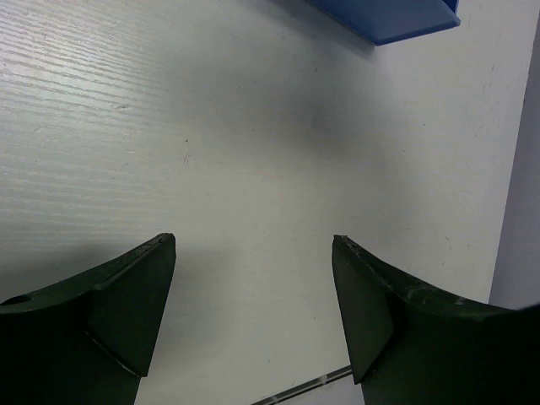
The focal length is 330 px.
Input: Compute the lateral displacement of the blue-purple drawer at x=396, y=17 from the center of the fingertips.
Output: 11 centimetres right
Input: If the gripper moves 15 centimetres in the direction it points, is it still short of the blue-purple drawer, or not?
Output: Yes
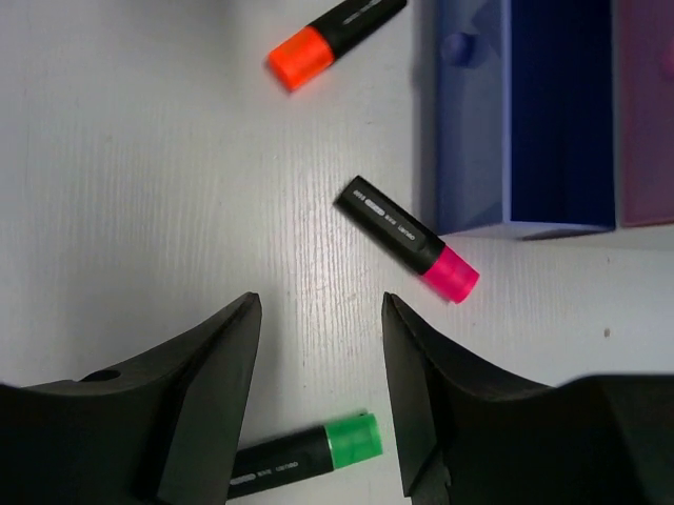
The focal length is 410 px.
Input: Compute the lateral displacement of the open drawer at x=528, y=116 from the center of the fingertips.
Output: 14 centimetres right
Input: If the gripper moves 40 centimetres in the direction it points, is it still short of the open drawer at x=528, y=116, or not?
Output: No
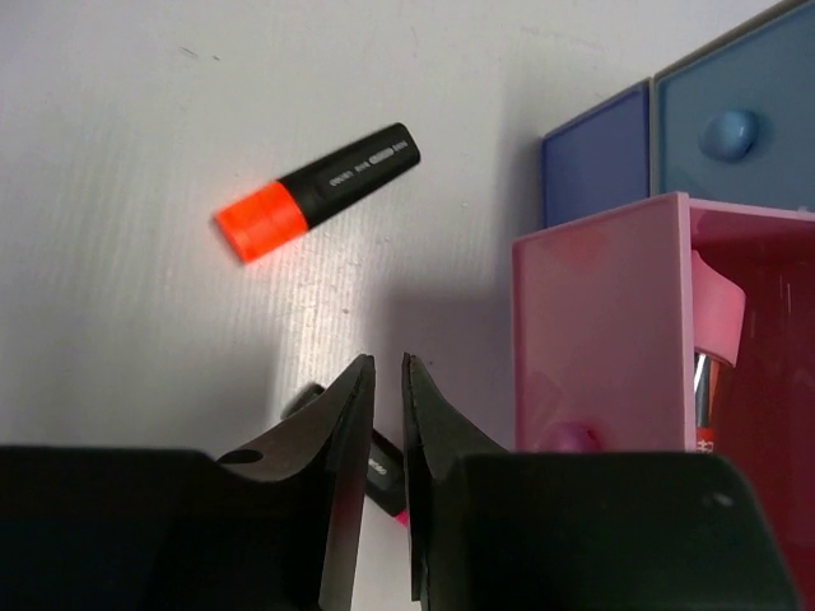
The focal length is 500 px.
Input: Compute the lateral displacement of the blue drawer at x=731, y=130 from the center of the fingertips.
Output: 13 centimetres right
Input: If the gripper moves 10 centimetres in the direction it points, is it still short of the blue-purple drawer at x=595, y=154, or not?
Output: Yes
